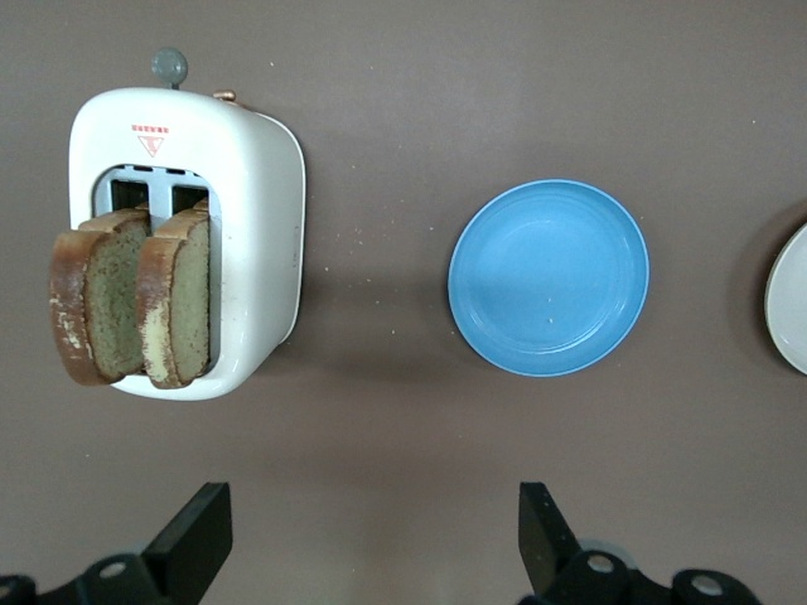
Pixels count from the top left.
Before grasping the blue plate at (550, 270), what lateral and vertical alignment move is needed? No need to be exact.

Right 15 cm, up 7 cm.

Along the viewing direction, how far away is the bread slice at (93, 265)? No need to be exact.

28 cm.

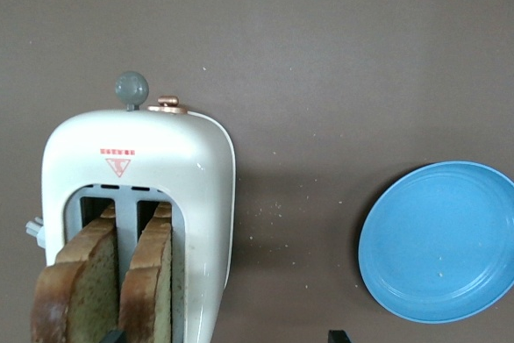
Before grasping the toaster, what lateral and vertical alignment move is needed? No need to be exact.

Left 7 cm, up 9 cm.

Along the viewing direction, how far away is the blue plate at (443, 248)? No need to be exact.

41 cm.

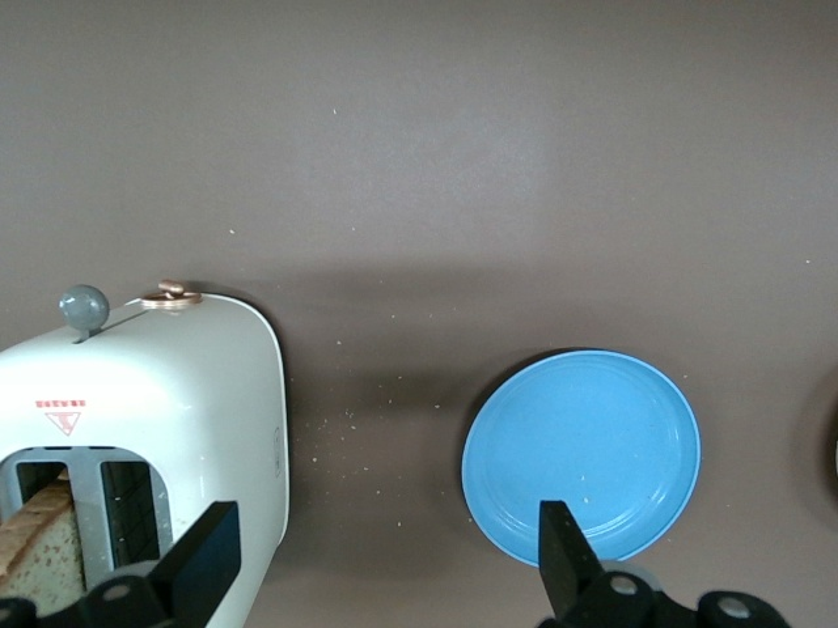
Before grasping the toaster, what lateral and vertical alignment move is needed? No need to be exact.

Left 13 cm, up 1 cm.

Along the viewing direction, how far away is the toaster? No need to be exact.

25 cm.

